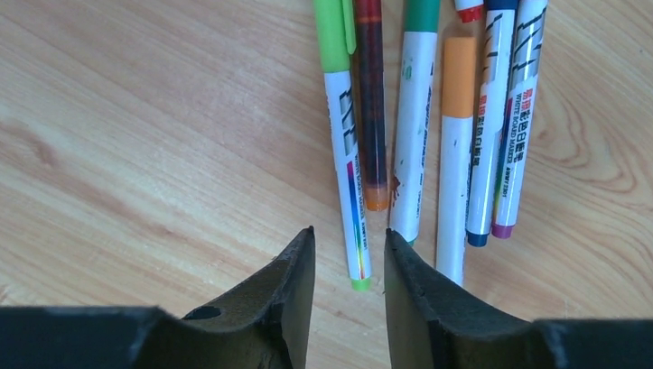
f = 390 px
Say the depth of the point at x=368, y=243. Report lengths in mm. Maybe 184 mm.
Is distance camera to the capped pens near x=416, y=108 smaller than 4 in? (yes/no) no
